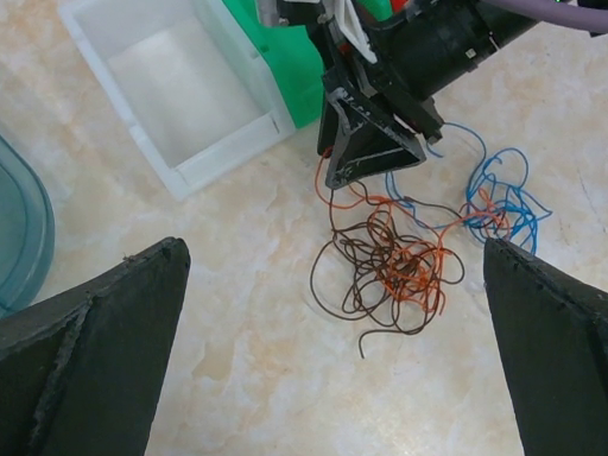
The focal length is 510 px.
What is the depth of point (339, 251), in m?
0.456
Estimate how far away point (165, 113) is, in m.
0.480
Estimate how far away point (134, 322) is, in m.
0.111
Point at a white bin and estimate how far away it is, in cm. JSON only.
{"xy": [172, 57], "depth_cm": 49.7}
